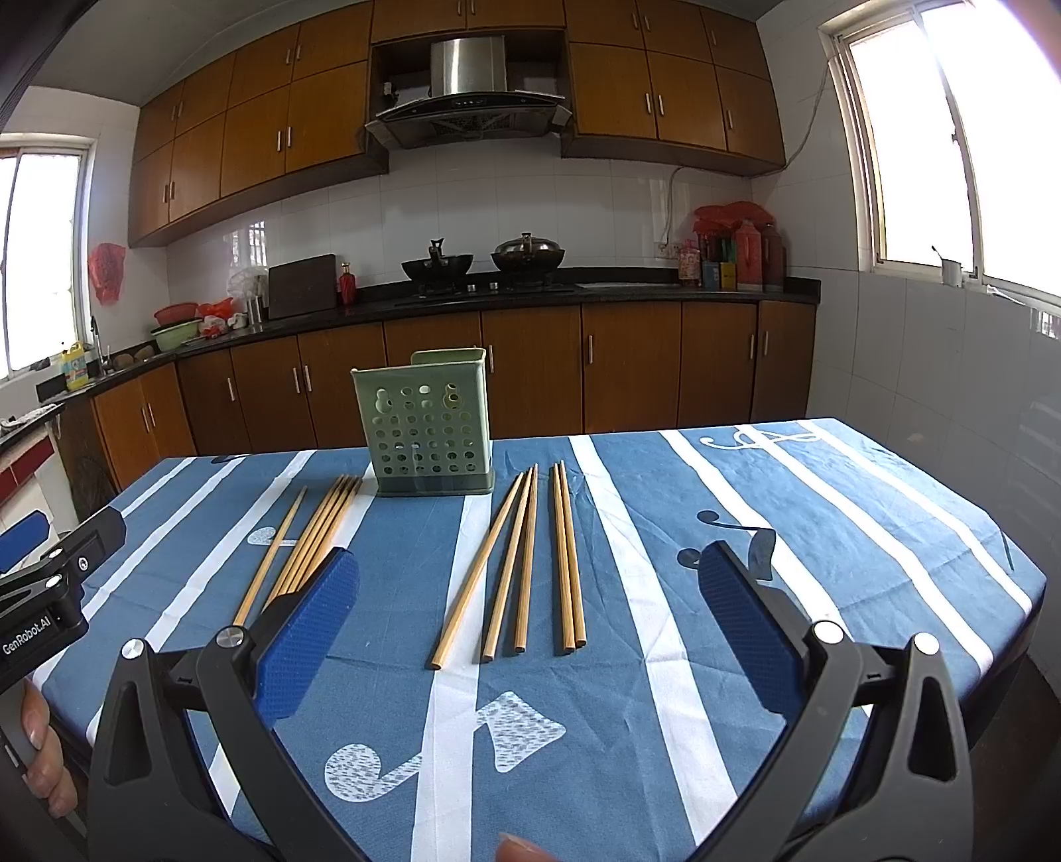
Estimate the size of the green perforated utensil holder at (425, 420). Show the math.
True span ≈ 15.6 cm
Edges: (417, 352), (427, 495)
Apparent span = √((427 - 417)² + (495 - 352)²) = 143 px
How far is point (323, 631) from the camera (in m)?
0.083
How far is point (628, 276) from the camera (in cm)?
198.9
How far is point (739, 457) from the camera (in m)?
0.476
